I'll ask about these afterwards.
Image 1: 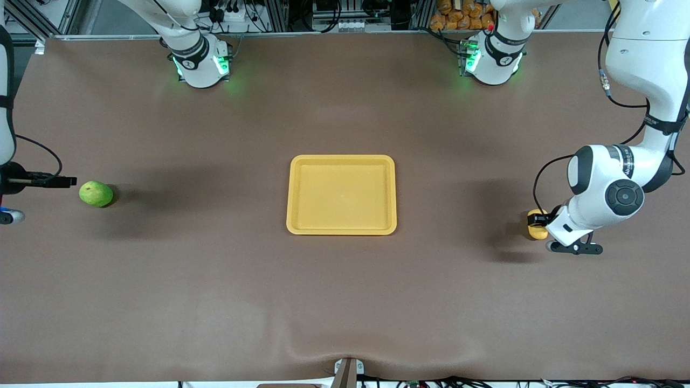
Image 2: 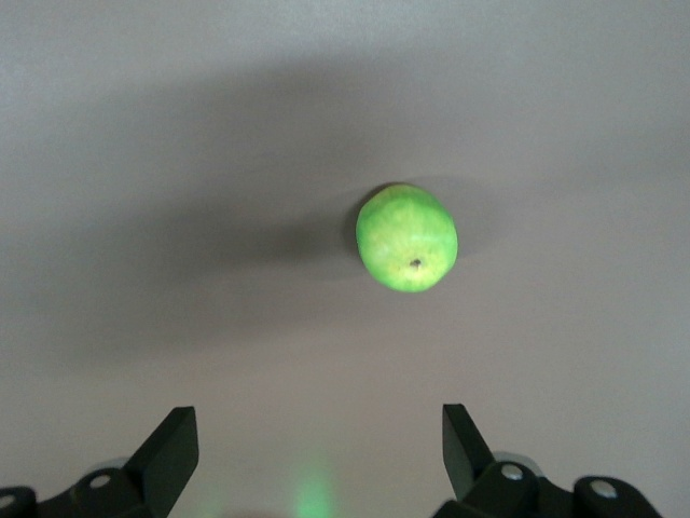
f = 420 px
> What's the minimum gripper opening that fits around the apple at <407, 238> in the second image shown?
approx. 0.076 m
